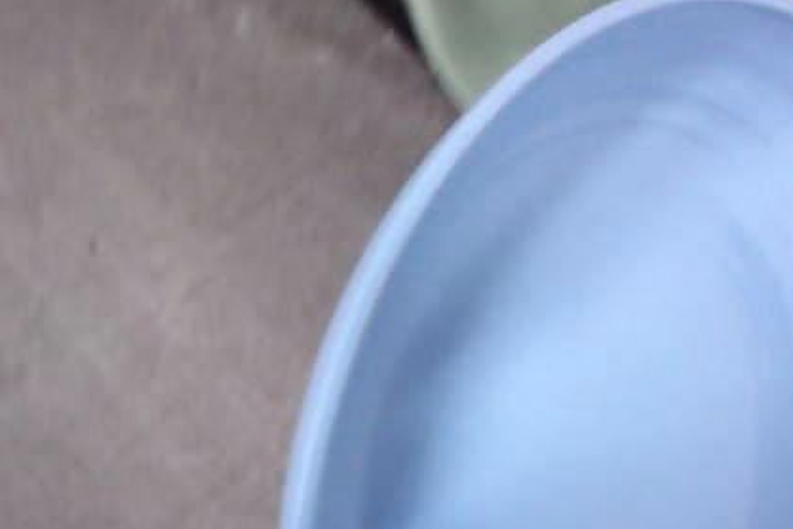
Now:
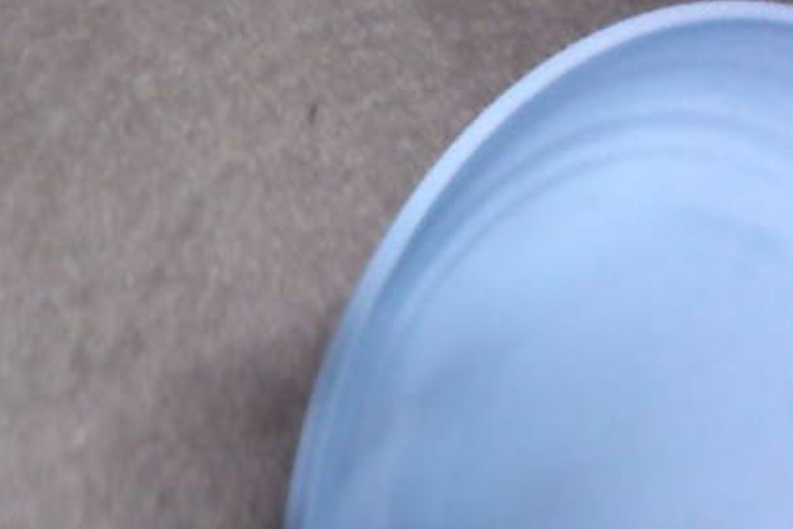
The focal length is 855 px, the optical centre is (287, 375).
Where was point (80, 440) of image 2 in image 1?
[3, 417]
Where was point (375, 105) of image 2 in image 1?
[120, 232]
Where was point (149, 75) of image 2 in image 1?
[9, 249]
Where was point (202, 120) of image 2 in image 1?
[37, 262]
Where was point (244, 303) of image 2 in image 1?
[70, 339]
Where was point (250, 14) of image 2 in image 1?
[51, 208]
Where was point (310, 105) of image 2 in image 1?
[87, 241]
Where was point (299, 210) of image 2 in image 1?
[90, 290]
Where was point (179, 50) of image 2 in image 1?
[21, 234]
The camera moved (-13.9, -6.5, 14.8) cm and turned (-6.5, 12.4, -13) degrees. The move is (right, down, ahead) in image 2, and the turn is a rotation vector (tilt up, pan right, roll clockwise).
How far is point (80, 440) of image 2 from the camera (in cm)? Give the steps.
Same point in image 1: (3, 417)
Lens distortion: small
Corrected for the turn = (3, 417) rotated by (6.5, -12.4, 13) degrees = (-214, 225)
Shift in x = -214 - 80 = -294 px
Pixels from centre = -214 - 287 = -501 px
Depth = (focal length * move right - pixels from centre * move ahead) / shift = (855 * (-13.9) - (-501) * 14.8) / (-294) = (-11884.5 - (-7414.8)) / (-294) = -4469.7 / (-294) = 15.2 cm
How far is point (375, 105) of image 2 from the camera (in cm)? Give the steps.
Same point in image 1: (120, 232)
Lens distortion: small
Corrected for the turn = (120, 232) rotated by (6.5, -12.4, 13) degrees = (-38, 57)
Shift in x = -38 - 375 = -413 px
Pixels from centre = -38 - 287 = -325 px
Depth = (focal length * move right - pixels from centre * move ahead) / shift = (855 * (-13.9) - (-325) * 14.8) / (-413) = (-11884.5 - (-4810)) / (-413) = -7074.5 / (-413) = 17.1 cm
